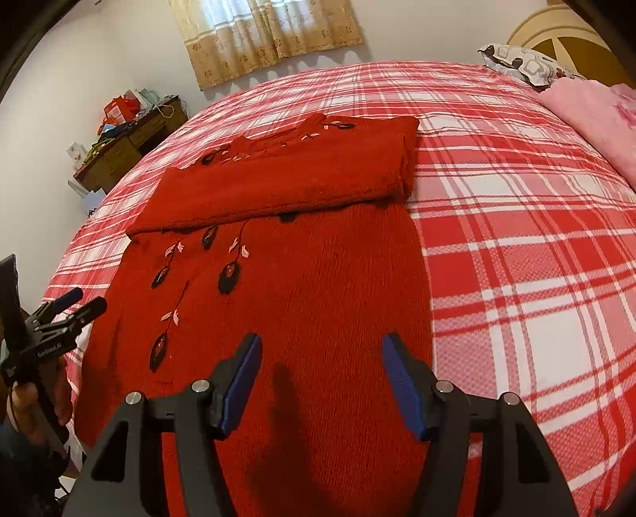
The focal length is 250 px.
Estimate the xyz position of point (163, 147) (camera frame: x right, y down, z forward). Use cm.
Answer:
(-56.5, -45.6, 65.7)

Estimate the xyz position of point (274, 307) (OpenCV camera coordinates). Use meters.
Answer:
(-0.029, 0.021, 0.152)

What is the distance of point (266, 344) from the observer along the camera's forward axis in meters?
0.139

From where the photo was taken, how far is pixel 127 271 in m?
0.239

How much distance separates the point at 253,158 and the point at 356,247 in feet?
0.734

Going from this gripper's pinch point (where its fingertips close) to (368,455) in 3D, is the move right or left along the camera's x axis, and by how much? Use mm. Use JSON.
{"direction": "right", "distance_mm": 21}

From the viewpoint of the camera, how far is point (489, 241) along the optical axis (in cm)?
14.0

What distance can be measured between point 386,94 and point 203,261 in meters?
0.480

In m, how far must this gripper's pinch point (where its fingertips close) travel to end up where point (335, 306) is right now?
0.022

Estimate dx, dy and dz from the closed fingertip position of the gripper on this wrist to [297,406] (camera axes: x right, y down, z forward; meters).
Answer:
(-0.013, 0.032, -0.017)

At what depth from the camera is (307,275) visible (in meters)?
0.159

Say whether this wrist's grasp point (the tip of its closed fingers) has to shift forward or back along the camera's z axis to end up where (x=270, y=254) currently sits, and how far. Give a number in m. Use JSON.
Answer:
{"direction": "forward", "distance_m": 0.052}

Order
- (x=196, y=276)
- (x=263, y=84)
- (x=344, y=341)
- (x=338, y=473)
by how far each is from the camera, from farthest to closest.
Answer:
(x=263, y=84)
(x=196, y=276)
(x=344, y=341)
(x=338, y=473)

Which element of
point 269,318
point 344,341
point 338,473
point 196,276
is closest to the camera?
point 338,473

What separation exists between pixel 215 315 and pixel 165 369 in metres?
0.061

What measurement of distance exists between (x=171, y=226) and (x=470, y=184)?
32.0 cm

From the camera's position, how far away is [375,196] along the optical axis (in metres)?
0.177

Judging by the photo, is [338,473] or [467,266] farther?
[467,266]

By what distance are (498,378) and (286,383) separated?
11.1 cm

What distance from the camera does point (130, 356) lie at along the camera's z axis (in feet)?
0.534

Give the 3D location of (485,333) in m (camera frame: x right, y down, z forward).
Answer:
(0.088, 0.031, 0.105)

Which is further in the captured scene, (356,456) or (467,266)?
(467,266)

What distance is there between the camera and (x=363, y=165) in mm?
198

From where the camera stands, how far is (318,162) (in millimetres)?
232

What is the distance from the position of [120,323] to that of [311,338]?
216mm

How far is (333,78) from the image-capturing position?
0.662m

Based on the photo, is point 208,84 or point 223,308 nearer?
point 223,308
